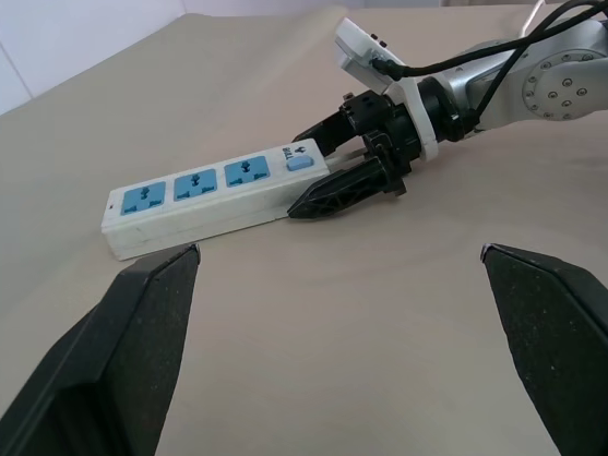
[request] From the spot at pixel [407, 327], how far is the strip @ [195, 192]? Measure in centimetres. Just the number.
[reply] 18.6
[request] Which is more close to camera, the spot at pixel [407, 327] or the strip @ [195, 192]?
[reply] spot at pixel [407, 327]
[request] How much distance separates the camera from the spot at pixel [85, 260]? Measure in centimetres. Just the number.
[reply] 34.6
